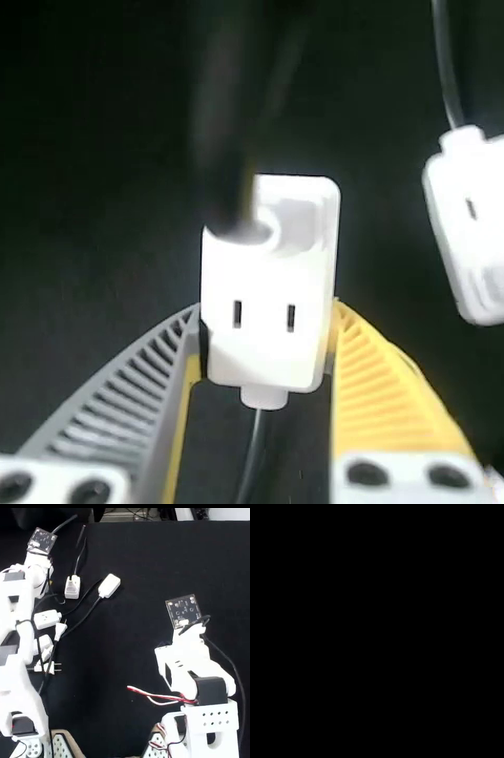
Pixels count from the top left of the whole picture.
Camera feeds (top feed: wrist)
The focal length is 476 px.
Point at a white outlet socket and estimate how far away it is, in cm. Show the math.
Position in the image: (268, 288)
Opposite edges: (201, 277), (334, 286)
Size in pixels = sqrt((334 - 201)^2 + (286 - 277)^2) = 133 px
Real size ≈ 3.2 cm
Distance = focal length * real size / size in pixels = 476 * 3.2 / 133 = 11.5 cm
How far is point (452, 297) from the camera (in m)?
0.15
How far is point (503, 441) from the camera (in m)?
0.14
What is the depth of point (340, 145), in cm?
16.0
